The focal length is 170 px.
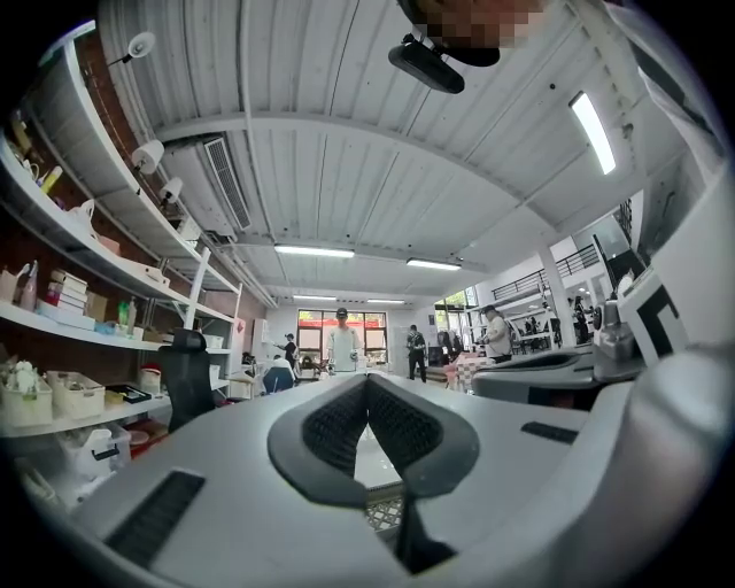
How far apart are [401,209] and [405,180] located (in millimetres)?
486

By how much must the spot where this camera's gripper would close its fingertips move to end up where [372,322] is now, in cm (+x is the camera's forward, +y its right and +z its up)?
(501.2, 19.5, -85.4)

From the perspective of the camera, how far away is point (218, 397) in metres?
1.66

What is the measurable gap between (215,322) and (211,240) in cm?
125.5

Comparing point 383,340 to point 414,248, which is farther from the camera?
point 383,340

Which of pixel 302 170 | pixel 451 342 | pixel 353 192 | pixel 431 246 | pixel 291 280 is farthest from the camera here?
pixel 451 342

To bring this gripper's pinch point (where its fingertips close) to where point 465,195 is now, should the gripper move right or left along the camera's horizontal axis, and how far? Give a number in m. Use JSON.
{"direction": "right", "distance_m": 1.349}

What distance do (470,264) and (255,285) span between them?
523.4cm

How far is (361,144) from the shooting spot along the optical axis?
55.07 inches

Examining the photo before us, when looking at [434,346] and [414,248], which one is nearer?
[414,248]

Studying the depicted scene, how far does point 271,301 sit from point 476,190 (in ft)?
17.06

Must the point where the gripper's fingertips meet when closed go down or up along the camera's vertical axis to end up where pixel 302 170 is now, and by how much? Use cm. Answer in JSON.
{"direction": "up", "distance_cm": 141.1}

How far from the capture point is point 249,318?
13.717 feet

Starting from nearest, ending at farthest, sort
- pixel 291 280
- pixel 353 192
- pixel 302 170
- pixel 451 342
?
pixel 302 170 < pixel 353 192 < pixel 291 280 < pixel 451 342

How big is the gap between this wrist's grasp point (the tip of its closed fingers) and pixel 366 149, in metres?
2.01

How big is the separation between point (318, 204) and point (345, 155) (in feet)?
2.65

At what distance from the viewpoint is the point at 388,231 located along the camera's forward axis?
277.1 centimetres

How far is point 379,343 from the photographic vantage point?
5.02 meters

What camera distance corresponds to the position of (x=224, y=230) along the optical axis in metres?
1.92

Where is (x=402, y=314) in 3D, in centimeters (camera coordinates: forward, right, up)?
(538.0, 116.2, -70.3)

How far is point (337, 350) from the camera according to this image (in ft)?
7.34

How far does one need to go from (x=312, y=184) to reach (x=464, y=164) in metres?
1.72

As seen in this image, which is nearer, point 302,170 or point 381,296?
point 302,170

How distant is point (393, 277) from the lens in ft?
14.47

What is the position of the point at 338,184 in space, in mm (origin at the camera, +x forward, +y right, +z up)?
(1862, -331, 1293)

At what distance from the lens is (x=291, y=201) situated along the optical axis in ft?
6.71

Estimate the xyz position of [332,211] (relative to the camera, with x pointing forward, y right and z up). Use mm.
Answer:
(2298, -473, 1138)
